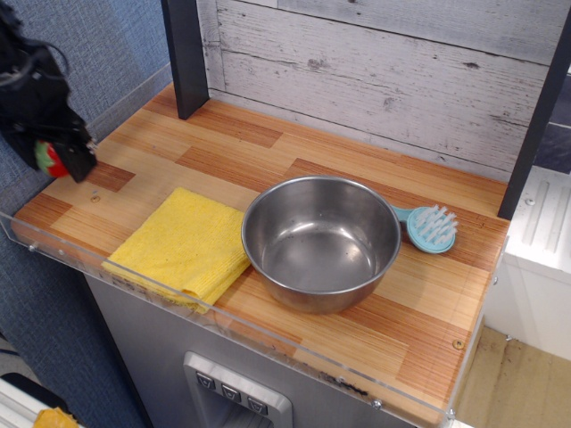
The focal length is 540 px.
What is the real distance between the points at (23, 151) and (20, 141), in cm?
1.0
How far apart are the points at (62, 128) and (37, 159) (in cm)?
8.3
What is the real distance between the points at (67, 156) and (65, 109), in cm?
3.7
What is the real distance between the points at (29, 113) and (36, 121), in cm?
0.9
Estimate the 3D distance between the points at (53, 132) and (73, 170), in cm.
3.4
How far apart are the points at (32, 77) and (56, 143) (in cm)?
5.2
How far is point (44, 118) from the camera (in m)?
0.428
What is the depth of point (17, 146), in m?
0.463
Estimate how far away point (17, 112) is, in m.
0.423
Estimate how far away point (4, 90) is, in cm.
40.4
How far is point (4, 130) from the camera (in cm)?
45.2
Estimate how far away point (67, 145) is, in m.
0.432
